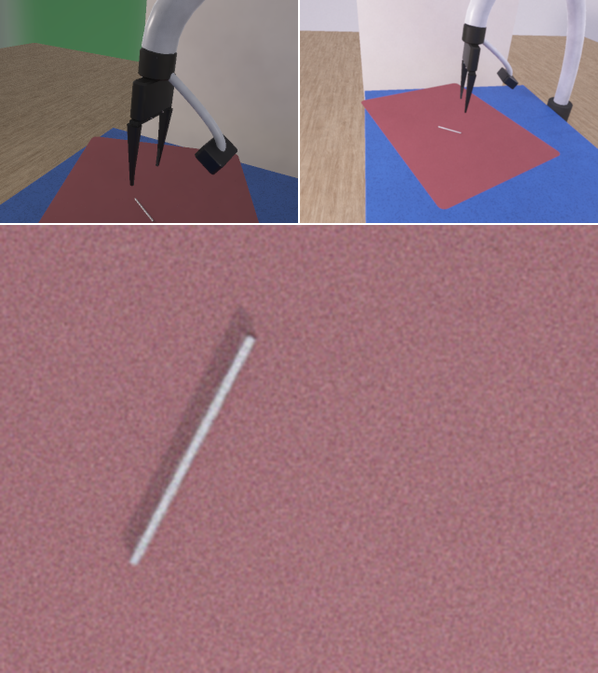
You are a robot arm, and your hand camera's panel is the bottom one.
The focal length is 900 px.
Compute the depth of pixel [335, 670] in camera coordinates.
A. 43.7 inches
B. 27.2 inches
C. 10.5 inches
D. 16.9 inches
C. 10.5 inches
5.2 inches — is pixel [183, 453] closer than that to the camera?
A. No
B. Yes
A. No
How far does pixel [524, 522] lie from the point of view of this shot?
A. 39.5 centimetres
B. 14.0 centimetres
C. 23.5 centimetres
C. 23.5 centimetres
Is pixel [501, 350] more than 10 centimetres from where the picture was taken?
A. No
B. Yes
B. Yes
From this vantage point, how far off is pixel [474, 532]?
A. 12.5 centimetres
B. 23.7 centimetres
B. 23.7 centimetres
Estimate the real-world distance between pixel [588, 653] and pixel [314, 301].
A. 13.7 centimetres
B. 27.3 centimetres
A. 13.7 centimetres
